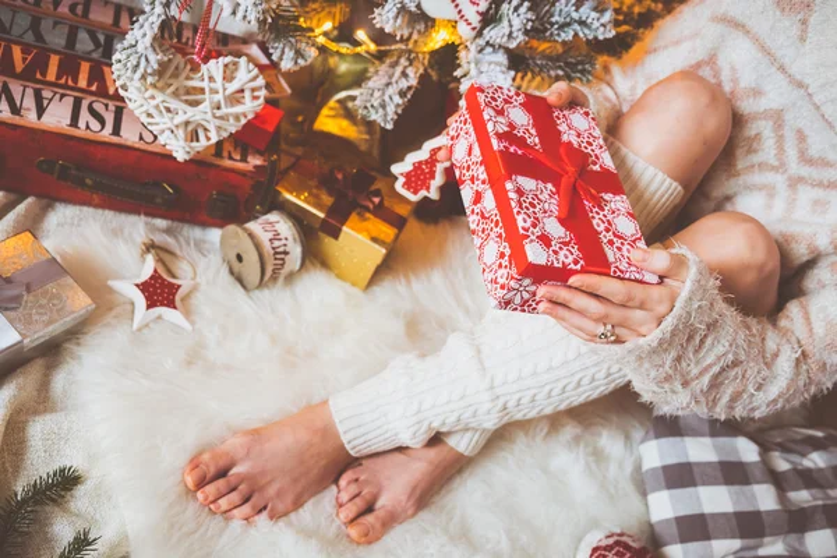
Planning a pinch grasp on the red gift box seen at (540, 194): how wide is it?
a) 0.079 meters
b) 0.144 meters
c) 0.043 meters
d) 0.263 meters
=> b
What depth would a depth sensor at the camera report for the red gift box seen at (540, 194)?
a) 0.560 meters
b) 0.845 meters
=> b
